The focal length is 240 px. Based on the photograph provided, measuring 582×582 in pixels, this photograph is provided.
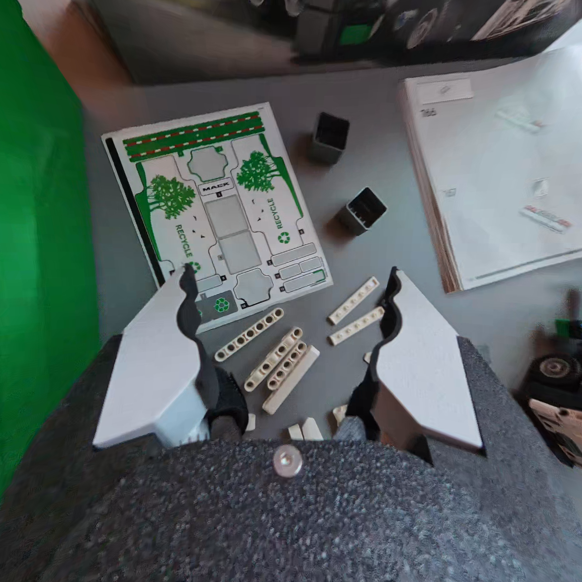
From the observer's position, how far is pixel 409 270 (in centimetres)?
19.7

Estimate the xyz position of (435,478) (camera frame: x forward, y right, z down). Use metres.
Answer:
(0.047, 0.028, 0.036)

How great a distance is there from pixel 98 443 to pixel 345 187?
0.197 meters

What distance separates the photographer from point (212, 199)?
17.2 cm

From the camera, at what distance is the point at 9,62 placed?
10.0cm

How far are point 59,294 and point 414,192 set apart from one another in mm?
243

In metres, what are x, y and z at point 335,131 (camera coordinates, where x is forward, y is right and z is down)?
(0.179, 0.032, -0.117)

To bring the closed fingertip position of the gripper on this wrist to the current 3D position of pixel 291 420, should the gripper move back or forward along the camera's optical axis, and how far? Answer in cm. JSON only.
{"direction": "forward", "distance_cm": 2.4}

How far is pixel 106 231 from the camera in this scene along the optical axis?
0.161 meters

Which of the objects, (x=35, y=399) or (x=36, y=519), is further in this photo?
(x=35, y=399)

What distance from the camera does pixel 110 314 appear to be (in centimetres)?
15.9

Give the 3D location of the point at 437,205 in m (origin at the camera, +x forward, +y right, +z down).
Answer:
(0.198, 0.119, -0.069)

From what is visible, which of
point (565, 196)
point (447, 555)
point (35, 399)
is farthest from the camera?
point (565, 196)

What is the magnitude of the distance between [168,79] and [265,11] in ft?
0.248

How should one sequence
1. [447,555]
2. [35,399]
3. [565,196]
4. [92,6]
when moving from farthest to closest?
1. [565,196]
2. [92,6]
3. [35,399]
4. [447,555]

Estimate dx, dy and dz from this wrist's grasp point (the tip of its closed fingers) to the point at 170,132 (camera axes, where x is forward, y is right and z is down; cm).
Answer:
(1.7, -8.4, -9.6)

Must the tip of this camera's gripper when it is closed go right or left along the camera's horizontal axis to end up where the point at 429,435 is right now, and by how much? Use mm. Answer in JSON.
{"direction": "right", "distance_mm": 33}

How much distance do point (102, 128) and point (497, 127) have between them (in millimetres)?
308

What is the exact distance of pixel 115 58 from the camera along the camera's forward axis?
16.5cm

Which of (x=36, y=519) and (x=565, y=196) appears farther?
(x=565, y=196)

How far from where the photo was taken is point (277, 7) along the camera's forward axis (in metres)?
0.140

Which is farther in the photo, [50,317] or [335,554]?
[50,317]

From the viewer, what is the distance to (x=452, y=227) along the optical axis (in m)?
0.199

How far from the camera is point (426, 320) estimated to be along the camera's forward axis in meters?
0.093

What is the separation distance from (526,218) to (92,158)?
338mm

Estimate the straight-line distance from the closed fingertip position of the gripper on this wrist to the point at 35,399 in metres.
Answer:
0.130

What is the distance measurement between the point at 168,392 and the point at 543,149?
32.7 centimetres
